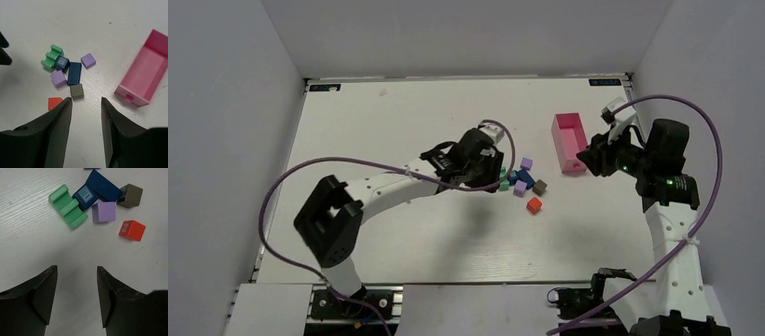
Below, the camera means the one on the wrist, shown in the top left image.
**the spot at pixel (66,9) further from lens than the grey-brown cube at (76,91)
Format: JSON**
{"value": true}

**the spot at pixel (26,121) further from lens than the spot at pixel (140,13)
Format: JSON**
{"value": false}

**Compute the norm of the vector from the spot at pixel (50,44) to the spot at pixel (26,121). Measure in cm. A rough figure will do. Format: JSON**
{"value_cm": 21}

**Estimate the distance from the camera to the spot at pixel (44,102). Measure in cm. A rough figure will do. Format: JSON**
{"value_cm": 39}

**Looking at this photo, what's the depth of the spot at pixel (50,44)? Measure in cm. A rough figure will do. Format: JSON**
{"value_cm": 43}

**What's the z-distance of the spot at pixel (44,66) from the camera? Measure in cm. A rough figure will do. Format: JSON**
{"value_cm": 39}

